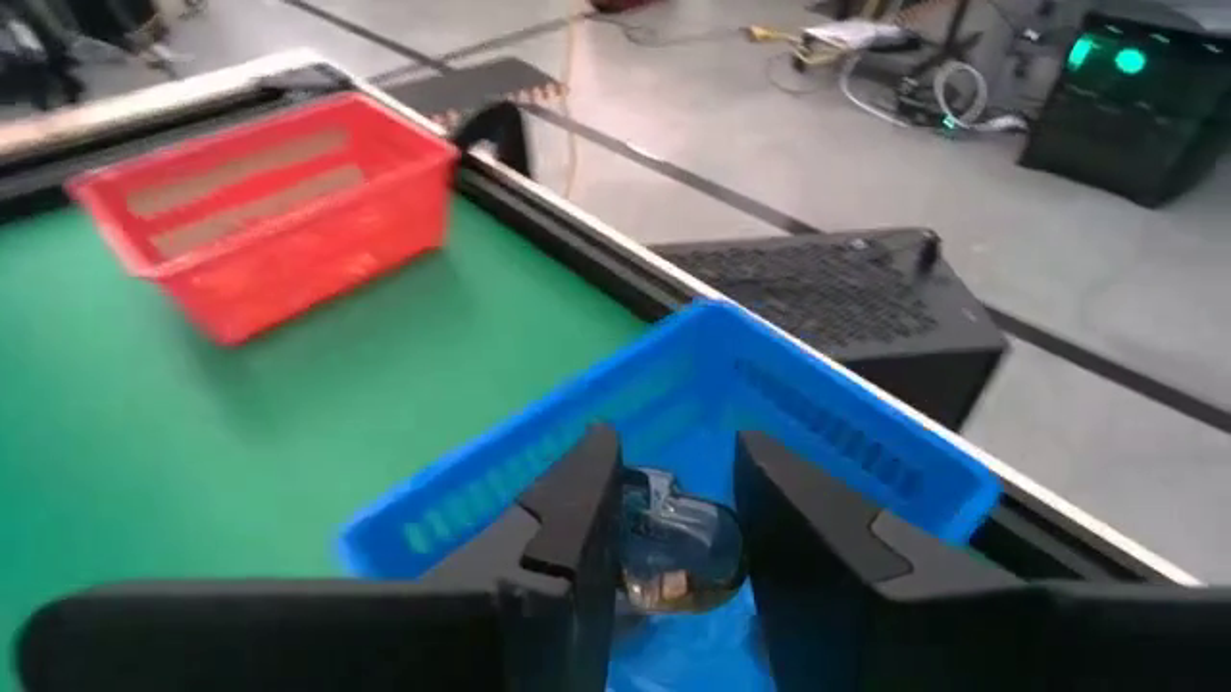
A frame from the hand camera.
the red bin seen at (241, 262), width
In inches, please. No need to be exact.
To fit around the red bin seen at (241, 262), the fingers should spread 6 in.
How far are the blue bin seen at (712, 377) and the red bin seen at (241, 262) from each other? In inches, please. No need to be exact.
Going straight from the blue bin seen at (712, 377) to the red bin seen at (241, 262) covers 9 in.
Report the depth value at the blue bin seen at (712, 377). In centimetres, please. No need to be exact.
The range from the camera to the blue bin seen at (712, 377) is 25 cm.
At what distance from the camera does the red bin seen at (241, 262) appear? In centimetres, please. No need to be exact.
Relative to the camera, the red bin seen at (241, 262) sits at a depth of 28 cm.
